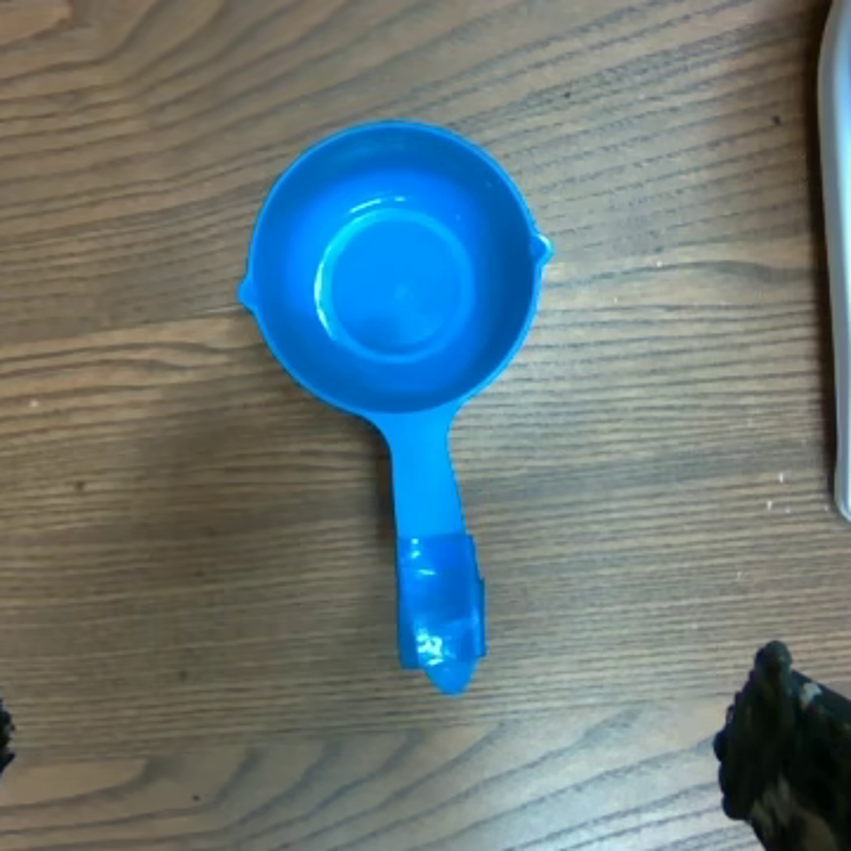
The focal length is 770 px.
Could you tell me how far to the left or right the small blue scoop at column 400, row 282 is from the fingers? right: 0.8 cm
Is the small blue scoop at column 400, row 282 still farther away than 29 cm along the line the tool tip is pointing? nope
